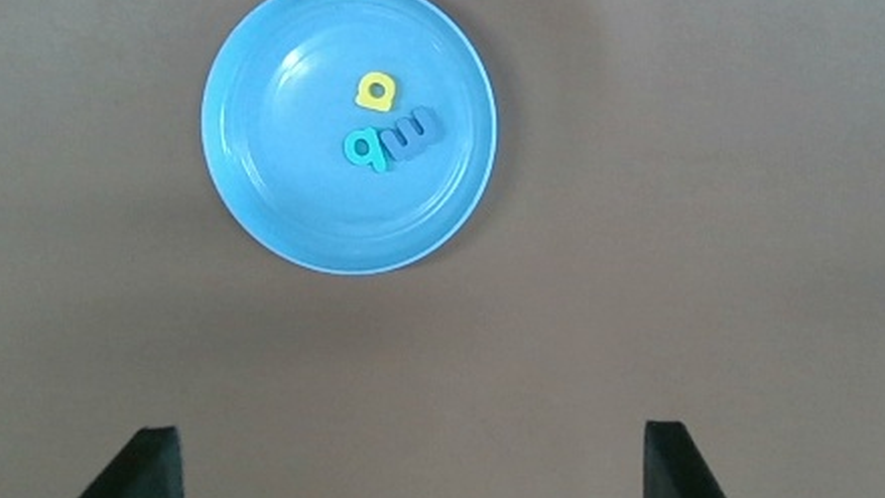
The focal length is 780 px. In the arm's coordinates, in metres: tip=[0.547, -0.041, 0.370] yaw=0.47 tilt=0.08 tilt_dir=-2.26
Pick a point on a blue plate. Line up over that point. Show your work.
Blue plate: pixel (295, 154)
Where the gripper would land: (490, 174)
Gap right in the picture ≈ -0.136 m
Gap up in the picture ≈ 0.013 m
Picture right, in the arm's axes = (cos(yaw), sin(yaw)) = (cos(0.47), sin(0.47)) = (0.892, 0.453)
Picture up, in the arm's axes = (-sin(yaw), cos(yaw)) = (-0.453, 0.892)
Move = gap right · picture right + gap up · picture up = -0.136 · (0.892, 0.453) + 0.013 · (-0.453, 0.892) = (-0.127, -0.050) m
Target = tip + move = (0.547, -0.041) + (-0.127, -0.050) = (0.420, -0.091) m
Length of the move = √((-0.127)² + (-0.050)²) = 0.136 m
Already lined up (within 0.02 m)? 0.136 ≥ 0.02, so no
